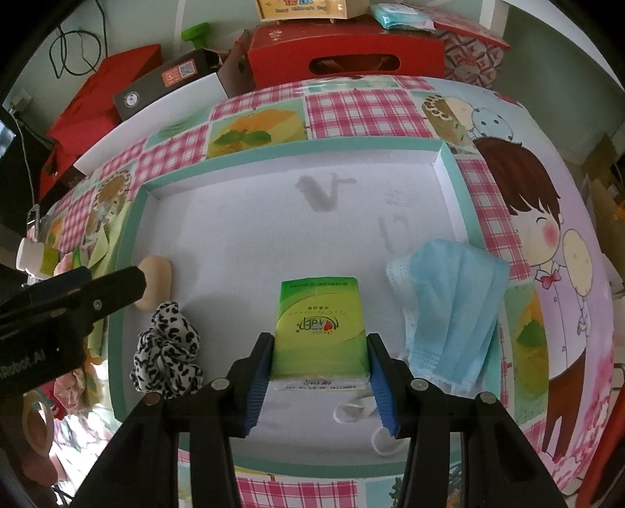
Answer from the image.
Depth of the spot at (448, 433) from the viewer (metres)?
0.050 m
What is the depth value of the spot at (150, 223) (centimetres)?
20.0 cm
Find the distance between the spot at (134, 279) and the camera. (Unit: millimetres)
99 mm
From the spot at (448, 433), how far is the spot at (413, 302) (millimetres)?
86 mm
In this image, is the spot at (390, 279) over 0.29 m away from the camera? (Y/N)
N
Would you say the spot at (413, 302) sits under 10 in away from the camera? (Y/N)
Y
